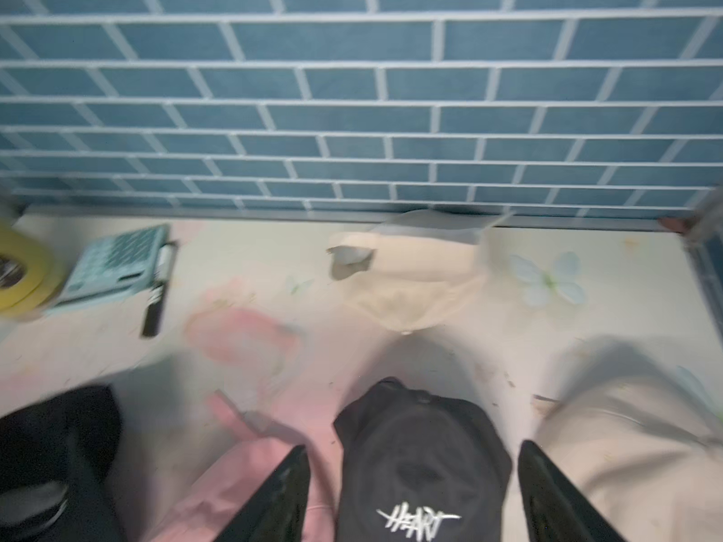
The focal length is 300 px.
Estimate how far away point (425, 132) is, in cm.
40.3
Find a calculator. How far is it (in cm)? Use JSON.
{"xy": [113, 272], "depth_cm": 45.1}
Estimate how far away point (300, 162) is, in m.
0.455
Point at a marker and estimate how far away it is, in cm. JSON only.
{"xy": [167, 251], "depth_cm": 47.4}
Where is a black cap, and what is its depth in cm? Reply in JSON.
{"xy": [426, 458], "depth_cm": 28.7}
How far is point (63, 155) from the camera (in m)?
0.468
